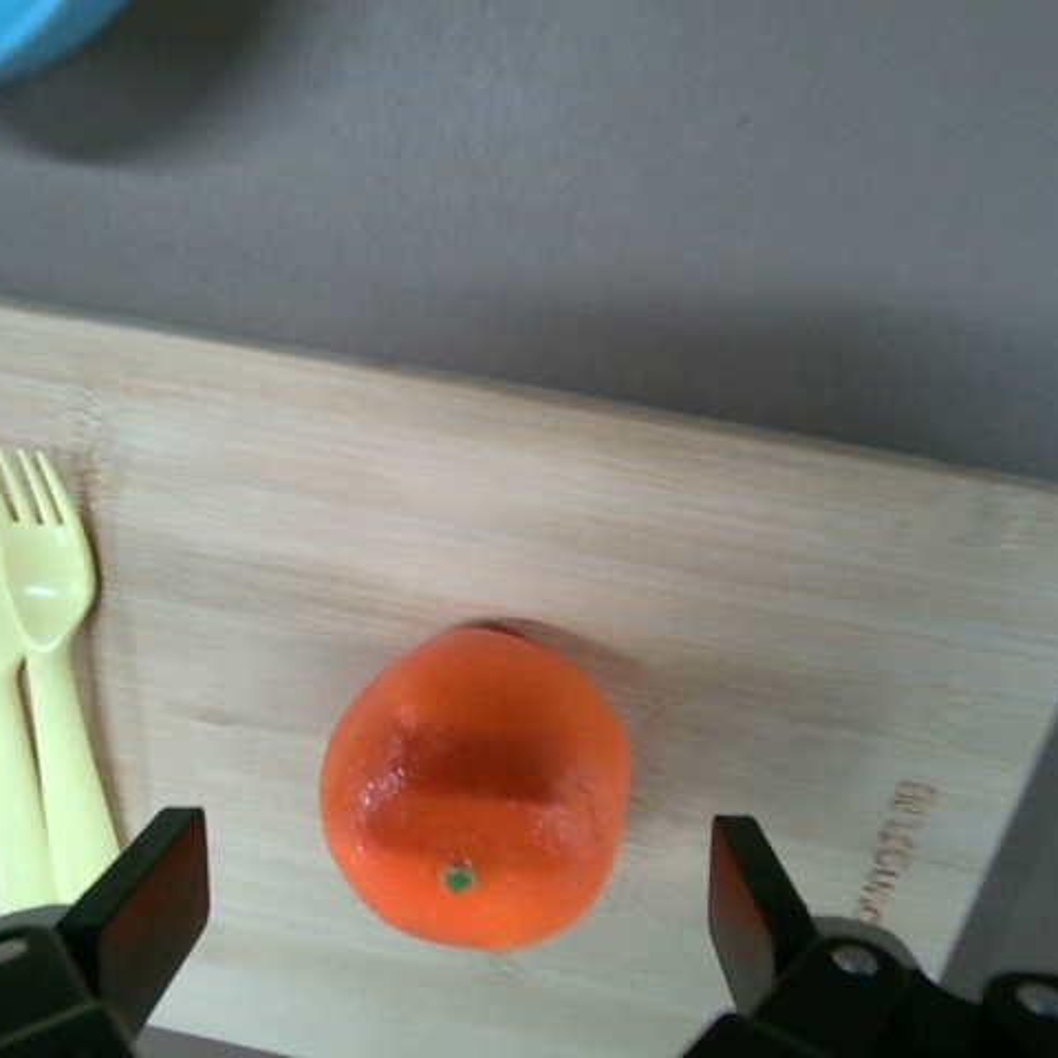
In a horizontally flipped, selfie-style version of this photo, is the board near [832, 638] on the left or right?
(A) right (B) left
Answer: (B) left
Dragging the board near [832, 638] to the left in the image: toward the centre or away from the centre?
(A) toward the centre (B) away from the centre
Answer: (A) toward the centre
